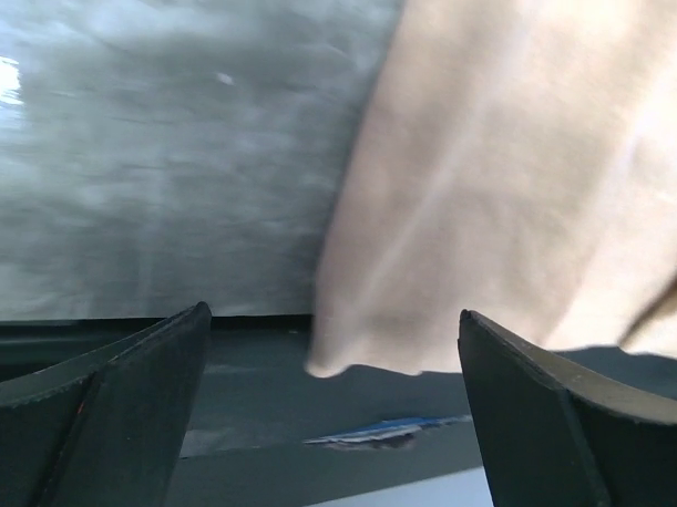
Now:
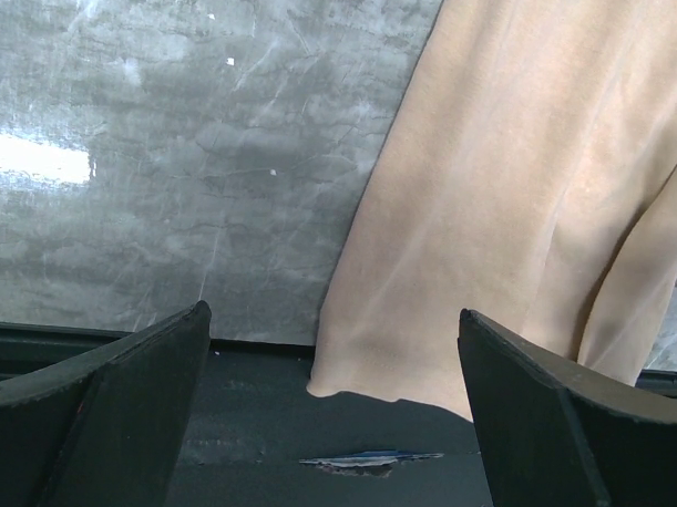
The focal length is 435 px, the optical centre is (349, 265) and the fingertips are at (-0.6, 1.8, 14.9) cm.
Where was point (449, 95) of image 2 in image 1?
out of view
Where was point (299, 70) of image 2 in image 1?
out of view
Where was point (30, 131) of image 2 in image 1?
out of view
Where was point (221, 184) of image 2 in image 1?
[145, 102]
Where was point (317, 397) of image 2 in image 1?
[320, 378]
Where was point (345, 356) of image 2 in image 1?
[351, 331]
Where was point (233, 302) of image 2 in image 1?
[194, 271]
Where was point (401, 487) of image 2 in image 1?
[426, 452]
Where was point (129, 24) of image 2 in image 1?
out of view
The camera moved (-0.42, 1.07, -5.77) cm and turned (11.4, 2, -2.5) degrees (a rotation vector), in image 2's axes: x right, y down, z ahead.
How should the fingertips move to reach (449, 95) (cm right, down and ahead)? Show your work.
Match in image 1: out of view, so can't triangulate
Depth ≈ 19.3 cm
Right of the camera = (x − centre x) × depth / focal length = (449 − 349) × 19.3 / 435 = 4.4 cm
Down from the camera = (y − centre y) × depth / focal length = (95 − 265) × 19.3 / 435 = -7.5 cm
From the fingertips = (right, down, depth) − fingertips = (4.4, -7.5, 19.3) − (-0.6, 1.8, 14.9) = (5.0, -9.3, 4.4) cm
Between the fingers? no
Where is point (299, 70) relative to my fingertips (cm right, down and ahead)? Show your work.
Match in image 1: out of view, so can't triangulate
Depth ≈ 16.9 cm
Right of the camera = (x − centre x) × depth / focal length = (299 − 349) × 16.9 / 435 = -1.9 cm
Down from the camera = (y − centre y) × depth / focal length = (70 − 265) × 16.9 / 435 = -7.6 cm
From the fingertips = (right, down, depth) − fingertips = (-1.9, -7.6, 16.9) − (-0.6, 1.8, 14.9) = (-1.3, -9.4, 2.0) cm
Between the fingers? no
